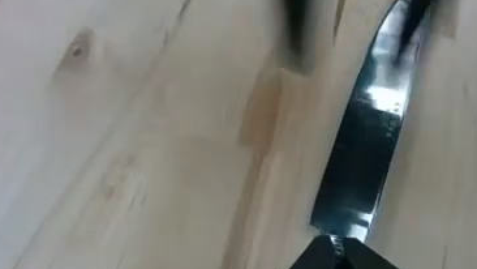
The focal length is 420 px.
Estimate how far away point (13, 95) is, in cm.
13.3
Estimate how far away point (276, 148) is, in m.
0.133
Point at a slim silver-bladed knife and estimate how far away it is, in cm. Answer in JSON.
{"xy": [366, 152], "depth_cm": 13.2}
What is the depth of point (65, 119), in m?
0.131
